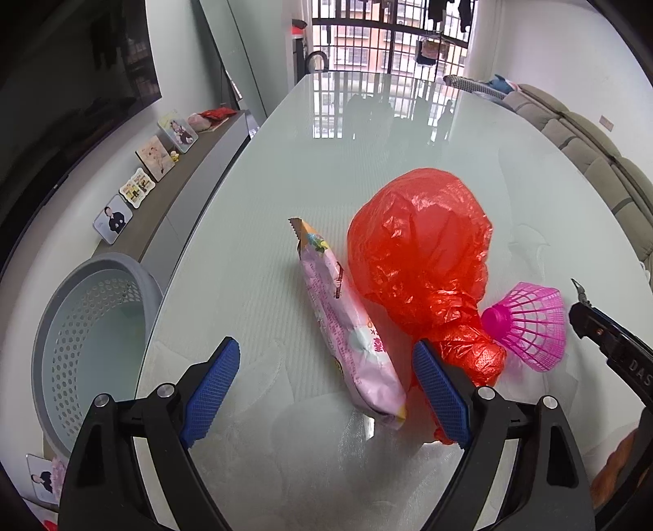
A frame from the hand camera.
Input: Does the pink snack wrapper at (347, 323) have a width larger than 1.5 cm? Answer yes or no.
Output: Yes.
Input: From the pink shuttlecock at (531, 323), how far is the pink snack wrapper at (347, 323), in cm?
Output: Just about 11.3 cm.
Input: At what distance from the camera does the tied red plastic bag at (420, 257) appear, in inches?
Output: 4.3 in from the camera.
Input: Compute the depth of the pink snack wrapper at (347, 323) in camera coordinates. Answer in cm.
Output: The camera is 12.7 cm from the pink snack wrapper at (347, 323).
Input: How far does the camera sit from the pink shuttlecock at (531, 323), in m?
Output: It's roughly 0.110 m from the lens.
